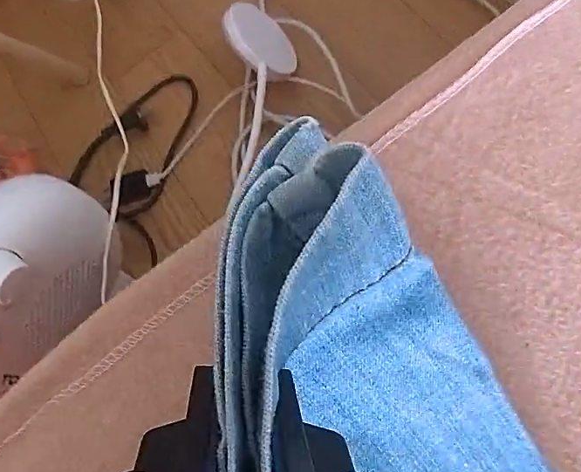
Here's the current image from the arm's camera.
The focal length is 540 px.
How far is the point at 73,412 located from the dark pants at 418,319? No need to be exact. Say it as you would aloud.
No dark pants in view
